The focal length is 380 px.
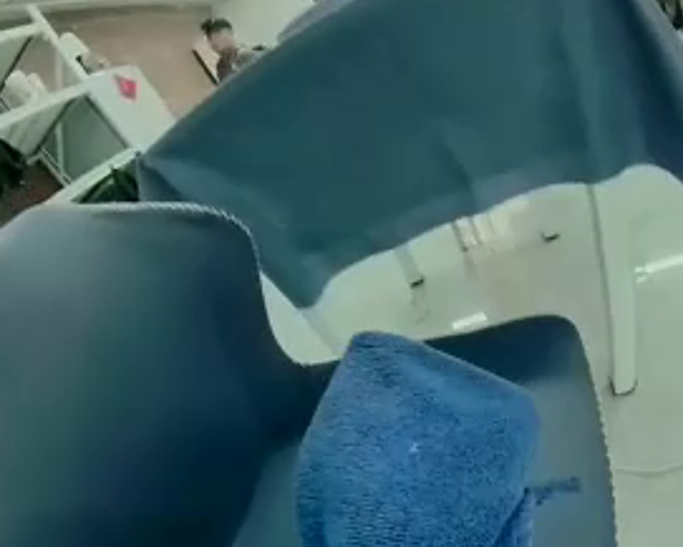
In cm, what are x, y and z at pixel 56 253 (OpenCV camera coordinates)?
(-30.5, -3.7, 37.5)

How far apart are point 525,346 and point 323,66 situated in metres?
0.376

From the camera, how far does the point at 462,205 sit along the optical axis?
1.764 ft

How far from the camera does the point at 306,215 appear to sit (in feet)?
1.861

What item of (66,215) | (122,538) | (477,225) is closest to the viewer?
(122,538)

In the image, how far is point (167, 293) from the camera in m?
0.430

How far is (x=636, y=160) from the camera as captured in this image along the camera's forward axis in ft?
1.390

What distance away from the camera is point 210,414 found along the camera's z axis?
40.7 centimetres

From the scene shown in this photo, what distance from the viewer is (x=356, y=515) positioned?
8.4cm

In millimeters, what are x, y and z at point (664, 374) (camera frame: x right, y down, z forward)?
(680, 171, 620)

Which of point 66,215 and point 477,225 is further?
point 477,225

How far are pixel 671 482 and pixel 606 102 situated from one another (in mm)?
616

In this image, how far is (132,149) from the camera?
196.7 cm

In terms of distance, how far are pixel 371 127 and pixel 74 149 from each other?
7.395ft

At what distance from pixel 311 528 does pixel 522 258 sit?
1.292 m

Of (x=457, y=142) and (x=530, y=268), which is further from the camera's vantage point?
(x=530, y=268)

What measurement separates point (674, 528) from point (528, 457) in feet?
2.149

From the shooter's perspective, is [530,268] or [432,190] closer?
[432,190]

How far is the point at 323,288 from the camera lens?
0.640m

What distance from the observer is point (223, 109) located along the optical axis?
0.467 m

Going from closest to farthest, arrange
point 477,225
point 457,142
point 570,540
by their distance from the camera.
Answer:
point 570,540 < point 457,142 < point 477,225

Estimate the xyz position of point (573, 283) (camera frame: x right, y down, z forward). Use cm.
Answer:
(66.4, 0.0, 99.6)

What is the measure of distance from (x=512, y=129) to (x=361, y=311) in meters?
1.057
